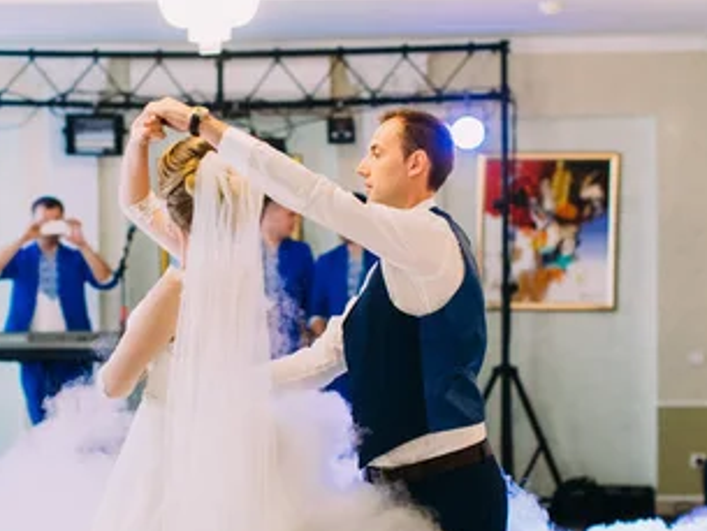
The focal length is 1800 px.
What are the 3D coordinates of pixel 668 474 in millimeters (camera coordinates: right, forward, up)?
(1694, 9717, -1122)

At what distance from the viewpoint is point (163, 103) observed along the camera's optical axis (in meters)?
3.43

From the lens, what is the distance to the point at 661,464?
9710mm

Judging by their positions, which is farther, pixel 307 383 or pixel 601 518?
pixel 601 518

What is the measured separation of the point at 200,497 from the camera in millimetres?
3644

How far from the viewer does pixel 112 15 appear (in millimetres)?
8476

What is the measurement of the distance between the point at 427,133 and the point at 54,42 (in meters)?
6.06

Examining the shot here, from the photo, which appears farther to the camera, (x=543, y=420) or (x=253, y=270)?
(x=543, y=420)

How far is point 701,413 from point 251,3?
4159 millimetres

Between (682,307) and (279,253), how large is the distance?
2378mm

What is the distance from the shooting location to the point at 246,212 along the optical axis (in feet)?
11.9

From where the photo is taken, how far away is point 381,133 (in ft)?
12.4

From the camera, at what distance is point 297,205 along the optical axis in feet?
11.1

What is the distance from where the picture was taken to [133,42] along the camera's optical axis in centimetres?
952

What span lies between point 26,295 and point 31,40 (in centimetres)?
134

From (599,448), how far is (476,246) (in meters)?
1.29

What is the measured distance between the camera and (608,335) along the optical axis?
9.76m

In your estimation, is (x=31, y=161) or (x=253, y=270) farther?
(x=31, y=161)

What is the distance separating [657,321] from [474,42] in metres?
1.77

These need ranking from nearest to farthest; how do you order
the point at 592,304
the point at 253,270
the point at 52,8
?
the point at 253,270 → the point at 52,8 → the point at 592,304

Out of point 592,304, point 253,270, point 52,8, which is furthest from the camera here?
point 592,304

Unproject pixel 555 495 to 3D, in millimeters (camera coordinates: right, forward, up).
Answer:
(1008, 9010, -1147)

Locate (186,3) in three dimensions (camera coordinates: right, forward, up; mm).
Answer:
(-607, 6580, 951)
